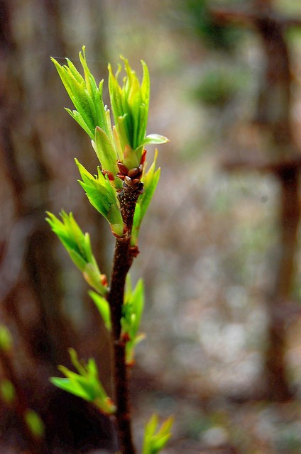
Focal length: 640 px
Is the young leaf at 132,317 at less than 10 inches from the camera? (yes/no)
Yes
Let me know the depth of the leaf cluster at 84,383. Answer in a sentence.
It's roughly 7.1 inches from the lens.
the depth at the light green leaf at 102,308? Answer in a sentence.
That's 7.1 inches.
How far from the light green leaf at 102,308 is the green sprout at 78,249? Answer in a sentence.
It's about 0.8 inches.
